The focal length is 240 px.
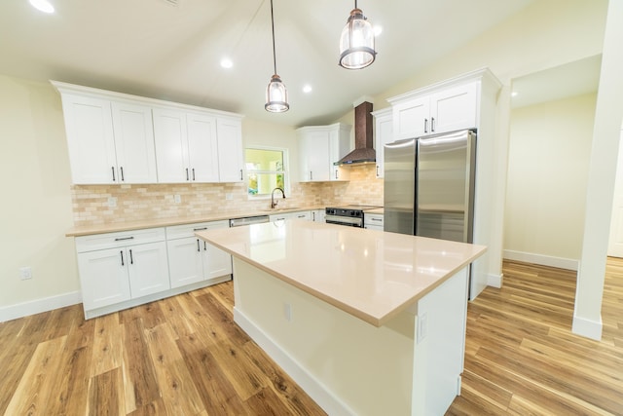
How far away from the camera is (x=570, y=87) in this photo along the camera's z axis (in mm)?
3016

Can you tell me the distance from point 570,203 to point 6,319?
7.05 m

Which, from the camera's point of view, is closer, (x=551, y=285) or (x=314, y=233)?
(x=314, y=233)

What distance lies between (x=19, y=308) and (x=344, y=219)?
13.1ft

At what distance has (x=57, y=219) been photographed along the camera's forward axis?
107 inches

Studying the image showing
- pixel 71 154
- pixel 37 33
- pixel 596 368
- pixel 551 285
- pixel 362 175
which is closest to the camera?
pixel 596 368

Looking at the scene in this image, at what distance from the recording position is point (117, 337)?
7.22 feet

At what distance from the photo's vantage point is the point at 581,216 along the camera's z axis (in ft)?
11.1

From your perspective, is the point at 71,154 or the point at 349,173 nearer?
the point at 71,154

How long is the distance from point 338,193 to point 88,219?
382cm

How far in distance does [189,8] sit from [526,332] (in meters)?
4.00

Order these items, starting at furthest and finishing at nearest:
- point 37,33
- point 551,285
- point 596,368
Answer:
point 551,285, point 37,33, point 596,368

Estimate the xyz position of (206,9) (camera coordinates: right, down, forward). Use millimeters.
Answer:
(-899, -1706, 2066)

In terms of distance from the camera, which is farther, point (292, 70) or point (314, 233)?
point (292, 70)

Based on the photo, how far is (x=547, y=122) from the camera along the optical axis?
139 inches

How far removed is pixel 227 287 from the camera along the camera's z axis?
324cm

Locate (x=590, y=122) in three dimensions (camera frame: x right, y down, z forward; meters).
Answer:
(3.76, -1.15, 3.24)

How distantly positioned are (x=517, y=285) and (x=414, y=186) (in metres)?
1.83

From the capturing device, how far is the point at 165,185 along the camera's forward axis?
3352mm

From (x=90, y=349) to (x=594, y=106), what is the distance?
633 cm

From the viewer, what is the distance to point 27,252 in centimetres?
259

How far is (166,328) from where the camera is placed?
91.5 inches

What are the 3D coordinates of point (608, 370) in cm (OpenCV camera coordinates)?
(205, 112, 166)
